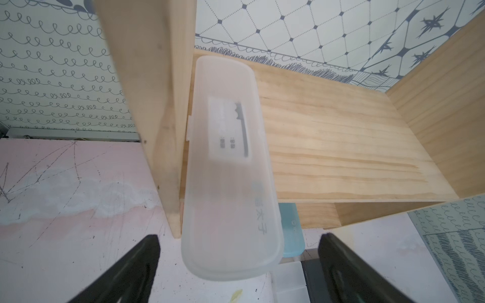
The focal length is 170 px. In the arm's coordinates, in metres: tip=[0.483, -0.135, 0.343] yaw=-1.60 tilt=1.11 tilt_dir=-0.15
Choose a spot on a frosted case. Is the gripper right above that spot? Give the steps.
Frosted case: pixel (231, 229)
Spot straight below the gripper: (231, 249)
Offset right in the picture: about 0.000 m
Offset up in the picture: about 0.011 m
Picture right, in the arm's axes = (cos(yaw), sin(yaw)) = (cos(-1.60), sin(-1.60)) = (-0.029, -1.000)
Picture up, in the arm's axes = (-sin(yaw), cos(yaw)) = (1.000, -0.029)
Move = offset right * picture right + offset up * picture up = 0.000 * (-0.029, -1.000) + 0.011 * (1.000, -0.029) = (0.011, 0.000) m
New position = tip + move = (0.483, -0.135) + (0.011, 0.000) = (0.494, -0.135) m
Distance to move = sqrt(0.011^2 + 0.000^2) = 0.011 m
Lined up (within 0.02 m)? 0.011 < 0.02, so yes
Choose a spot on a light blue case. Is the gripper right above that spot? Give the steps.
Light blue case: pixel (290, 220)
Spot straight below the gripper: (231, 249)
Offset right in the picture: about 0.174 m
Offset up in the picture: about 0.082 m
Picture right, in the arm's axes = (cos(yaw), sin(yaw)) = (cos(-1.60), sin(-1.60)) = (-0.029, -1.000)
Picture up, in the arm's axes = (-sin(yaw), cos(yaw)) = (1.000, -0.029)
Move = offset right * picture right + offset up * picture up = 0.174 * (-0.029, -1.000) + 0.082 * (1.000, -0.029) = (0.077, -0.176) m
New position = tip + move = (0.483, -0.135) + (0.077, -0.176) = (0.560, -0.311) m
Distance to move = sqrt(0.077^2 + (-0.176)^2) = 0.192 m
Lined up (within 0.02 m)? 0.192 >= 0.02, so no
